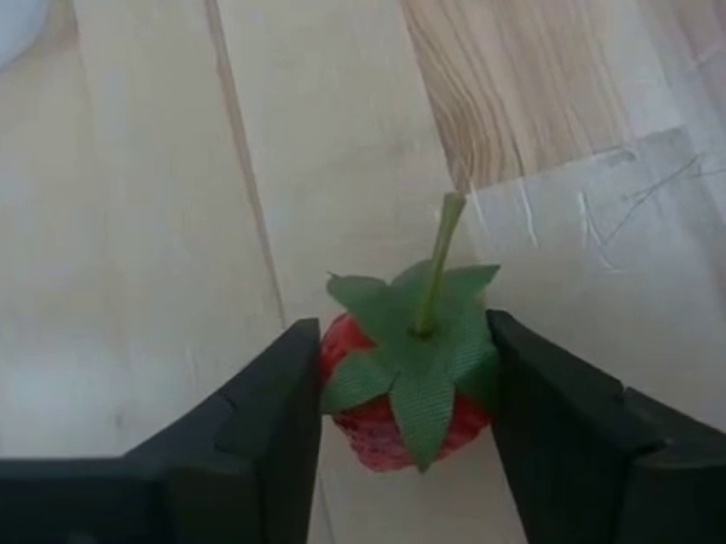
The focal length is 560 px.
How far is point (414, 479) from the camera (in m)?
0.114
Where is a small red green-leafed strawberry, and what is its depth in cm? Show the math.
Pixel: (409, 362)
Endpoints: (328, 332), (487, 332)
Size in the image = 487 − 328 = 159 px
True size ≈ 2.6 cm
Distance = focal length × true size ÷ size in the image = 560 × 2.6 ÷ 159 = 9.2 cm
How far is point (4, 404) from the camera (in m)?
0.151
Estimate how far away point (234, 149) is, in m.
0.133
